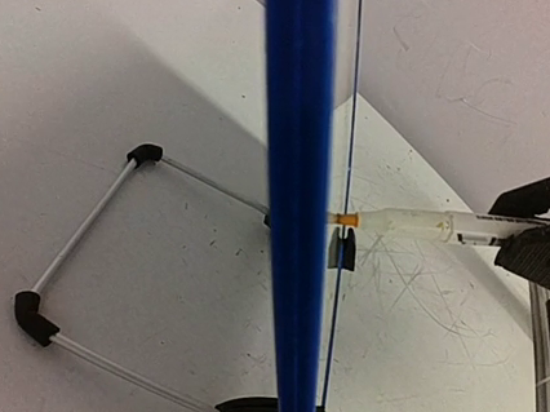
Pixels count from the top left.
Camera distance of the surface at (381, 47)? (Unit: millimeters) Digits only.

687

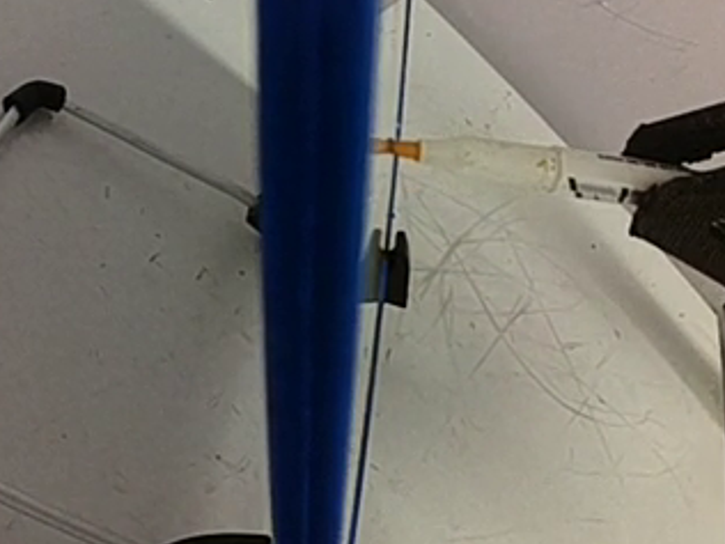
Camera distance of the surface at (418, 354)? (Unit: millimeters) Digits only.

340

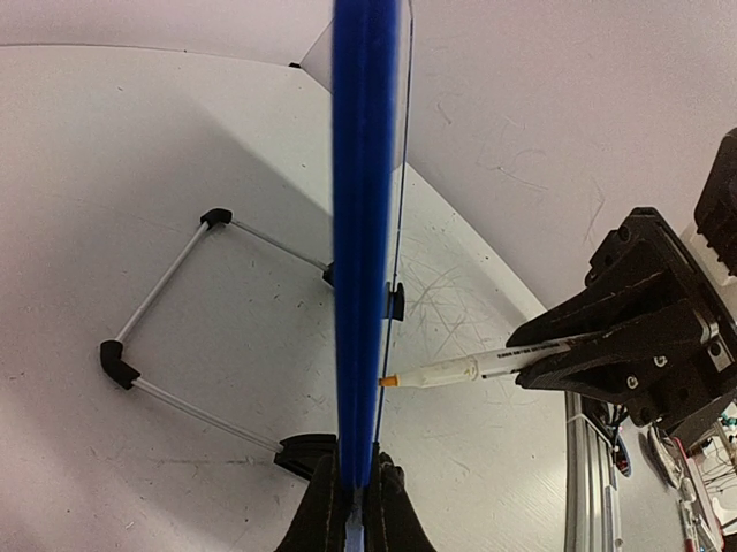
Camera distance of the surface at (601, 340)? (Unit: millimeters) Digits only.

130

